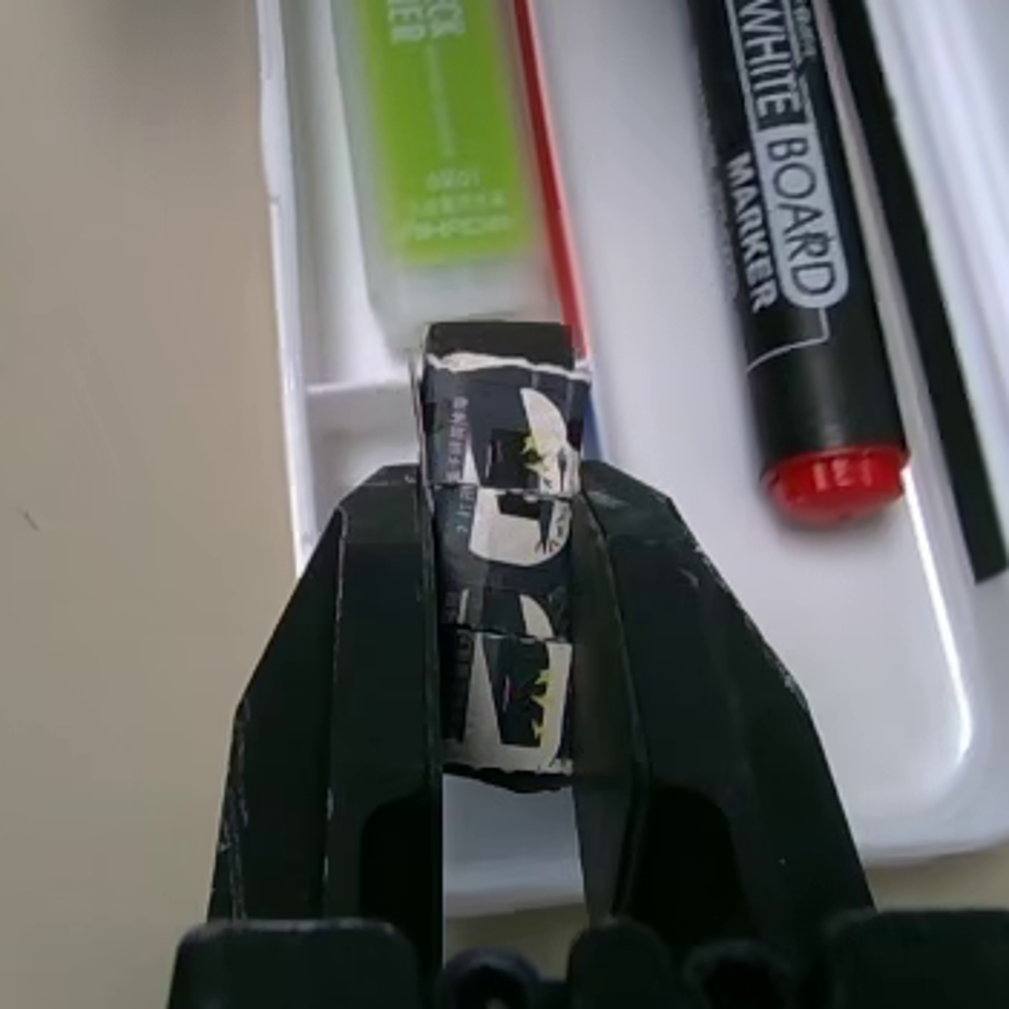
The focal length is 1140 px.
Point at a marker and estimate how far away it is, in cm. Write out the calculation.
Pixel: (829, 424)
Opposite edges: (714, 143), (836, 124)
Span in the image = √((836 - 714)² + (143 - 124)²) = 123 px
True span ≈ 1.6 cm
Depth = focal length × true span / span in the image = 1140 × 1.6 / 123 = 14.8 cm
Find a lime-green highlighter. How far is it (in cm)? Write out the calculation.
Pixel: (444, 173)
Opposite edges: (338, 51), (512, 28)
Span in the image = √((512 - 338)² + (51 - 28)²) = 176 px
True span ≈ 2.5 cm
Depth = focal length × true span / span in the image = 1140 × 2.5 / 176 = 16.2 cm
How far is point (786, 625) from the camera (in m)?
0.14
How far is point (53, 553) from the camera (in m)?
0.15
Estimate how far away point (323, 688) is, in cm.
8.9
